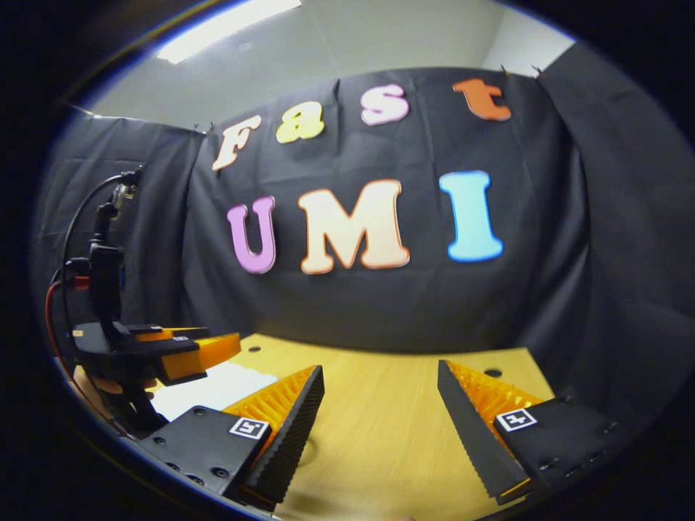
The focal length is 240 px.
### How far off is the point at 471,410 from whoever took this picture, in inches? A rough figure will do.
Approximately 3 in.

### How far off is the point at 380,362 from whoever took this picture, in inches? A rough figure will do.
Approximately 26 in.

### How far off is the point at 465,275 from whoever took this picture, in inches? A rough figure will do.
Approximately 26 in.

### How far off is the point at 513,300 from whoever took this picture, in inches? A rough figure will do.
Approximately 24 in.

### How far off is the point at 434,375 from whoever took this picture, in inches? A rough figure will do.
Approximately 22 in.

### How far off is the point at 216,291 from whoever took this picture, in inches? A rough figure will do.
Approximately 39 in.

